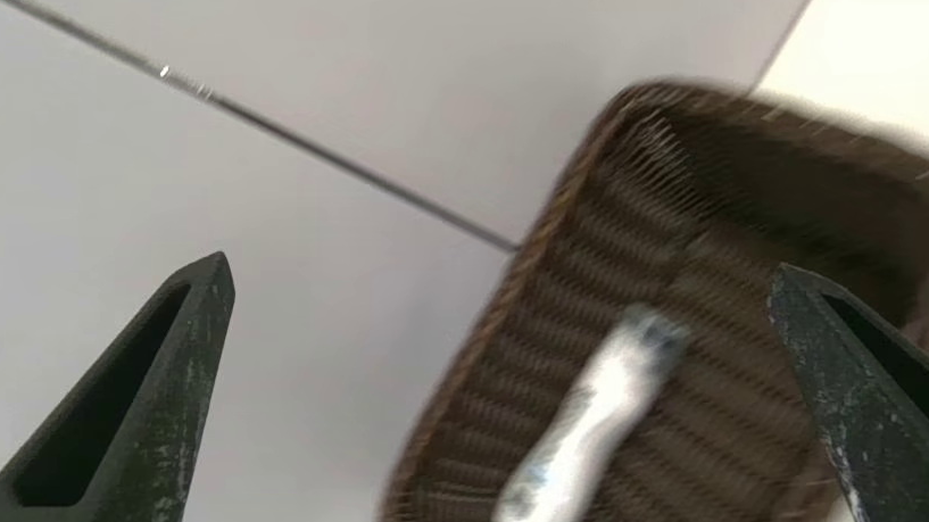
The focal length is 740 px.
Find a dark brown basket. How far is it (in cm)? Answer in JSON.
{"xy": [718, 187], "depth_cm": 41.1}
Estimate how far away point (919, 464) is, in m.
0.083
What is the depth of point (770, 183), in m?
0.365
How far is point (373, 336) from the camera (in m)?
0.387
